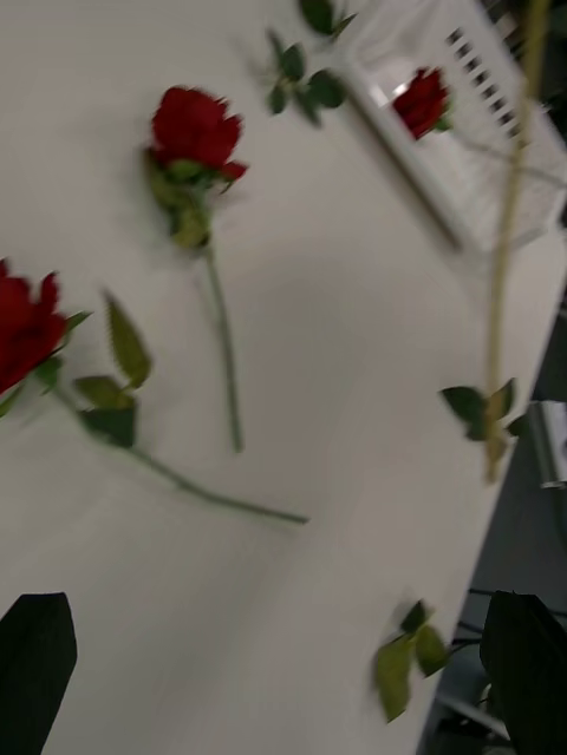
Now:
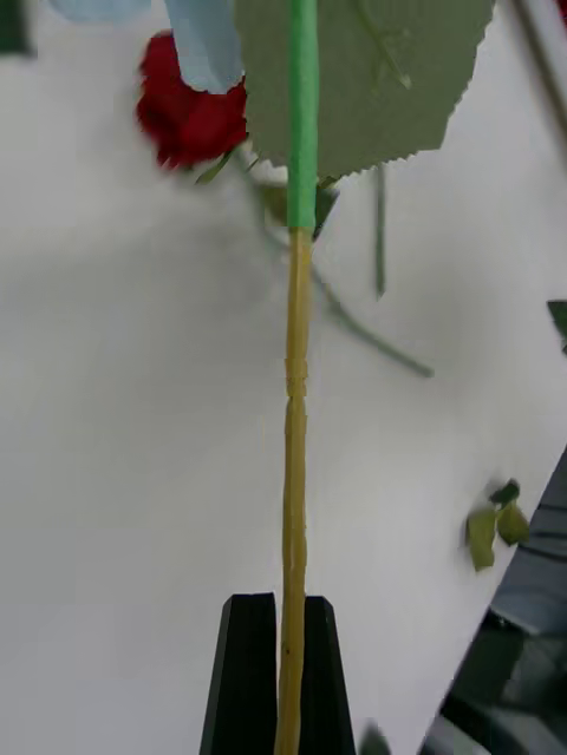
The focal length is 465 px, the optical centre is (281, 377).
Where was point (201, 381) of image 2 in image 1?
hidden
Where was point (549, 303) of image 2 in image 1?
[443, 392]
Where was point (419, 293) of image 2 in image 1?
[286, 433]
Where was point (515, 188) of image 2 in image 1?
[386, 288]
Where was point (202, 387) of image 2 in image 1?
hidden
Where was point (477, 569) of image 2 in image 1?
[389, 719]
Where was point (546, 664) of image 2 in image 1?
out of view
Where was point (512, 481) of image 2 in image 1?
[420, 602]
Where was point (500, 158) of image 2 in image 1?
[364, 264]
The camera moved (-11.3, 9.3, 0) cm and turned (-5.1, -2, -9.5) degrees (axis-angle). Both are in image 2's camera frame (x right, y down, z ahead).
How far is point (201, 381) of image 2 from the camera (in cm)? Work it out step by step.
Same point in image 1: hidden, so can't triangulate
Estimated depth ~ 29.4 cm
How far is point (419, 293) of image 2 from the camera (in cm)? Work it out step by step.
Same point in image 1: (286, 433)
Lens distortion: small
Corrected for the turn = (286, 433) rotated by (5.1, 2, 9.5) degrees = (296, 393)
Shift in x = 296 - 419 = -123 px
Pixels from centre = 296 - 281 = 15 px
Depth = (focal length * move right - pixels from centre * move ahead) / shift = (465 * (-11.3) - 15 * 0) / (-123) = (-5254.5 - 0) / (-123) = -5254.5 / (-123) = 42.7 cm
